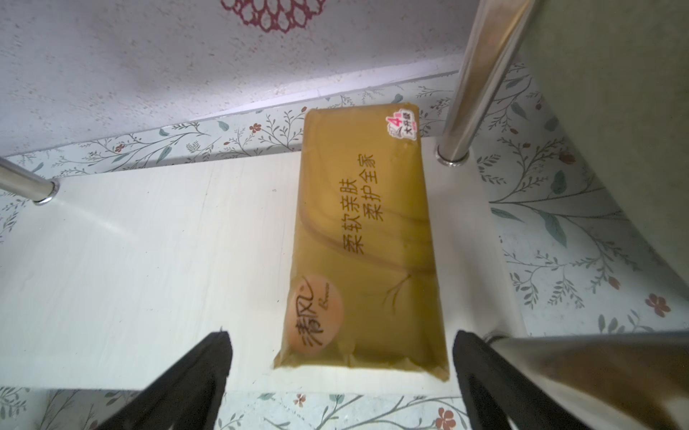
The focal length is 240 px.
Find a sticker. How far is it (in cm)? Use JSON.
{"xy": [400, 123], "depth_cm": 15.7}
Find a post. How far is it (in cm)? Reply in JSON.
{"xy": [501, 20], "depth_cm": 12.8}
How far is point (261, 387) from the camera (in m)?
0.173
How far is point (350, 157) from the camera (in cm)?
14.7
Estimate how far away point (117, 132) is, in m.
0.423
